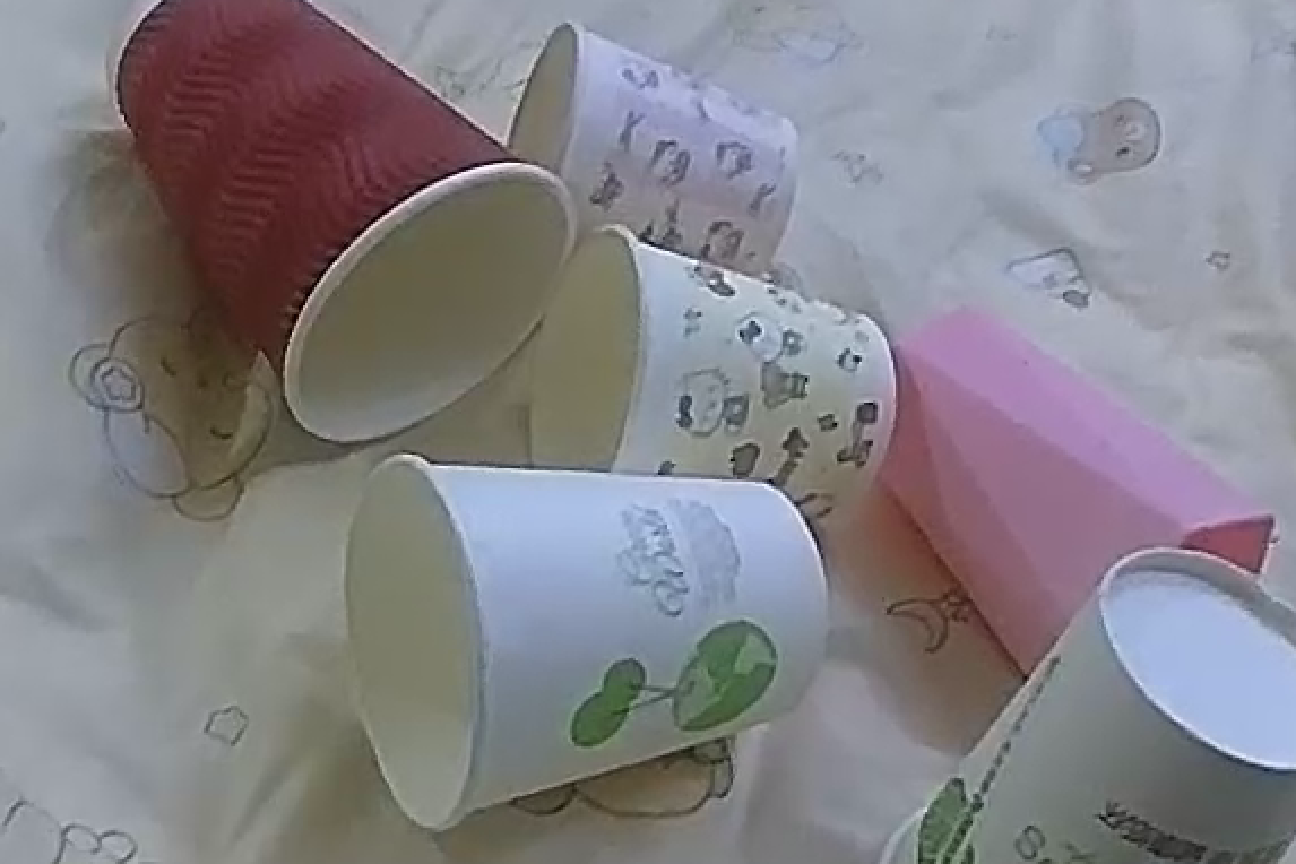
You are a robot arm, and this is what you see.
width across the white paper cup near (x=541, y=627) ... 2 inches.
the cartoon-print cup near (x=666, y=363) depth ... 12 inches.
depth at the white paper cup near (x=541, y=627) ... 9 inches.
